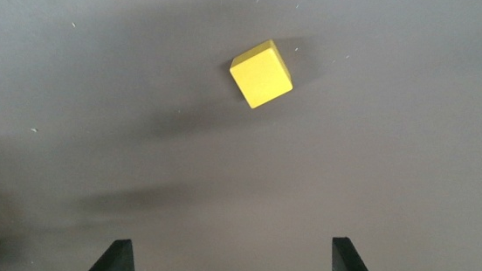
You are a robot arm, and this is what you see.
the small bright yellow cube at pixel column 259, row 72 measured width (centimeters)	5
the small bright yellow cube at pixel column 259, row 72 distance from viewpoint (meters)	0.35
